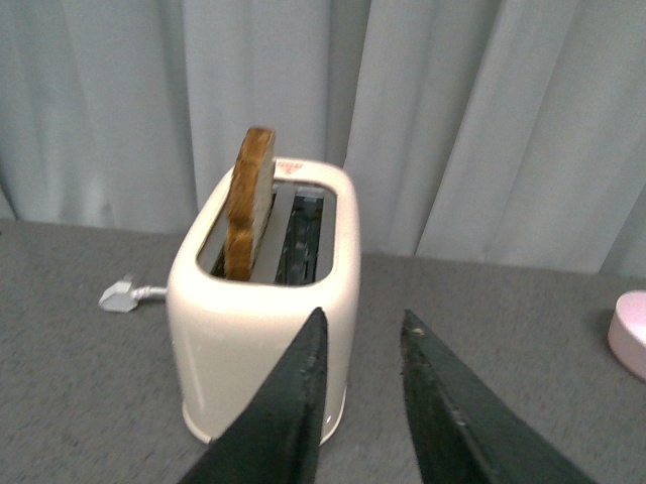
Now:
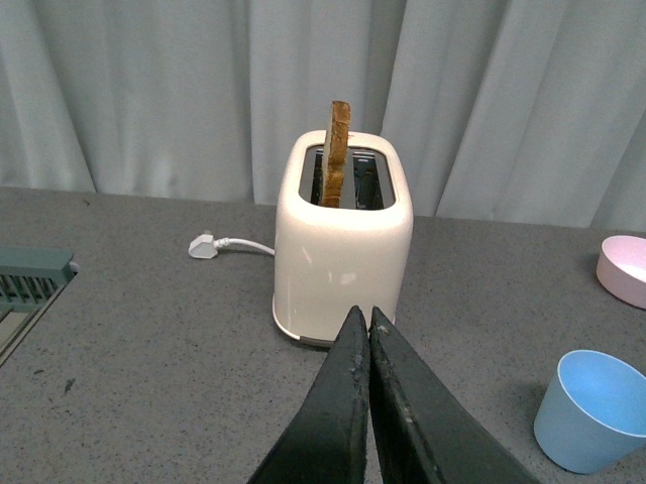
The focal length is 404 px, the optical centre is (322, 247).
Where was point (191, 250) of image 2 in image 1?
[103, 302]
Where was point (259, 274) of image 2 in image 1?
hidden
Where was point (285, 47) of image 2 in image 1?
[226, 53]
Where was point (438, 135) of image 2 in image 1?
[417, 162]
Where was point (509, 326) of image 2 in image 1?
hidden
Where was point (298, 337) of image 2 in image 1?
[208, 439]
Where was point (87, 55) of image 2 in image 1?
out of view
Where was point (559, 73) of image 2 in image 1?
[566, 90]
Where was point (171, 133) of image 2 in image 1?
[98, 152]
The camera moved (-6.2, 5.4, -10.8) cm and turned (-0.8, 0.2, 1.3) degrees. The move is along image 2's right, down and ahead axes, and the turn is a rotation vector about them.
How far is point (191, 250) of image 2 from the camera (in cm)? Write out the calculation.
Match in image 1: (103, 302)
Lens distortion: small
With the camera's turn undone = (103, 302) rotated by (0.8, -0.2, -1.3) degrees = (103, 301)
Disparity in x = 103 − 191 = -88 px
Pixels from centre = 103 − 322 = -219 px
Depth = (focal length × move right − pixels from centre × move ahead) / disparity = (404 × (-6.2) − (-219) × (-10.8)) / (-88) = (-2504.8 − 2365.2) / (-88) = -4870 / (-88) = 55.3 cm
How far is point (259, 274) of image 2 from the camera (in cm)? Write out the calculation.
Match in image 1: hidden, so can't triangulate
Estimated depth ≈ 53.5 cm
